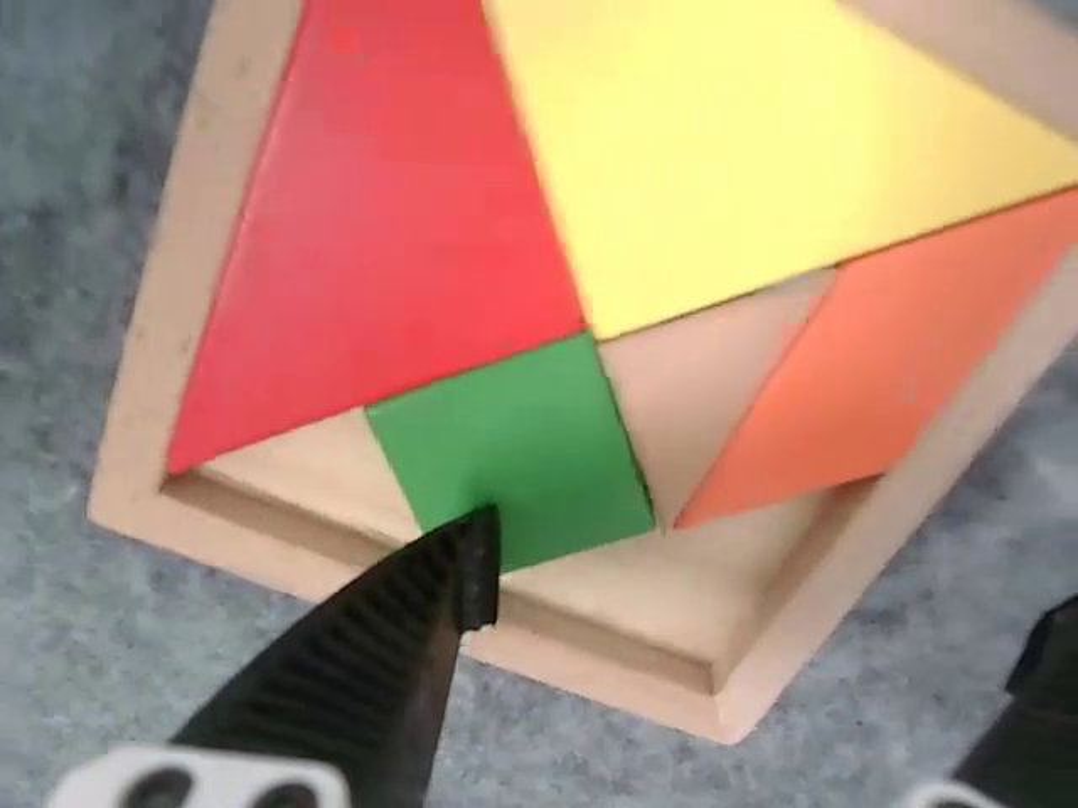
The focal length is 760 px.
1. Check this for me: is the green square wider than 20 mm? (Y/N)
Y
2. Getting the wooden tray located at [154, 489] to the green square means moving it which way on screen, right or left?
right
